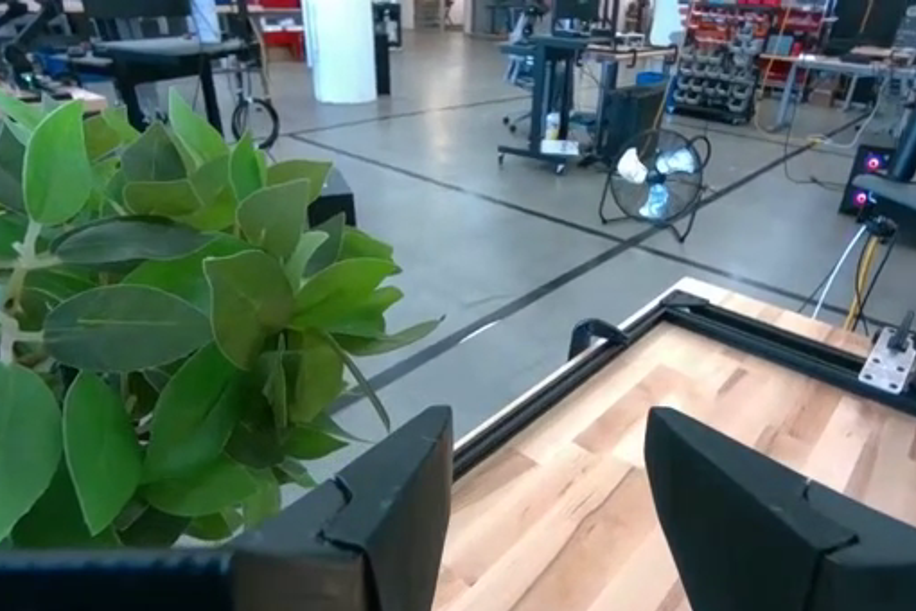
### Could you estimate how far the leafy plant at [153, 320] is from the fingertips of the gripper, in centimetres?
The leafy plant at [153, 320] lies roughly 10.0 cm from the fingertips.

